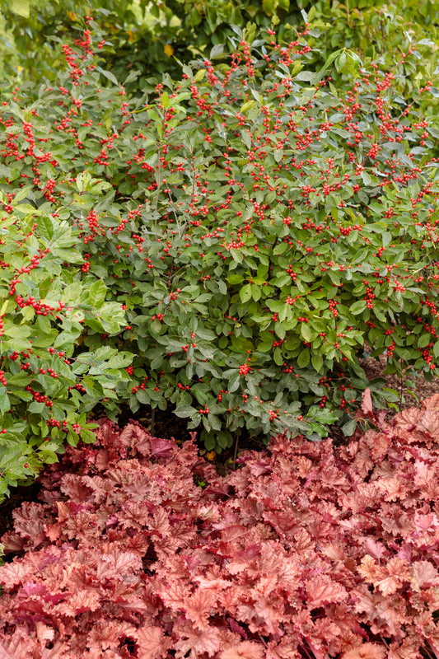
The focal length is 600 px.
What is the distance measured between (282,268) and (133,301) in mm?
787

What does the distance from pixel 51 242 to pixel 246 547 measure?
134 centimetres

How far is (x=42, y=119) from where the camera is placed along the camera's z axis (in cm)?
309

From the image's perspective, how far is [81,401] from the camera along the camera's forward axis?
291 cm

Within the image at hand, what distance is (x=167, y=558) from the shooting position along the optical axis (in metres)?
2.16

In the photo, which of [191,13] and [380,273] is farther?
[191,13]

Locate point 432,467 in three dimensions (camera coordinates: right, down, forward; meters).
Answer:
(0.94, 0.61, 2.63)

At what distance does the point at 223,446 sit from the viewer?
3338mm

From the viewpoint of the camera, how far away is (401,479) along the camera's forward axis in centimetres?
258

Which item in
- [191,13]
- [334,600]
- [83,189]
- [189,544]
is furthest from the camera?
[191,13]

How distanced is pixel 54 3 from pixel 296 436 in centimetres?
364

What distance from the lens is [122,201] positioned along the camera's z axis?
366cm

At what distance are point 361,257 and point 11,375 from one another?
5.67 feet

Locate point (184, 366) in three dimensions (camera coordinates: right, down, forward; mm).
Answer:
(-189, 200, 3271)

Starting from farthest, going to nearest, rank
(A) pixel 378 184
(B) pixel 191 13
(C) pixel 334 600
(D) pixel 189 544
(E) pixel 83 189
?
(B) pixel 191 13 → (A) pixel 378 184 → (E) pixel 83 189 → (D) pixel 189 544 → (C) pixel 334 600

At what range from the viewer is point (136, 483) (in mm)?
2514

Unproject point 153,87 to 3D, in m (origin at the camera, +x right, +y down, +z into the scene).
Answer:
(-0.49, -1.80, 4.46)

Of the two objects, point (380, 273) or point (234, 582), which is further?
point (380, 273)

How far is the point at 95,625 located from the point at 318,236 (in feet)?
6.67

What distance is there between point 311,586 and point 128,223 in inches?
74.8

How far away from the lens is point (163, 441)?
2.95 m

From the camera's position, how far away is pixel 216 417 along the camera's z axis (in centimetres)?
318
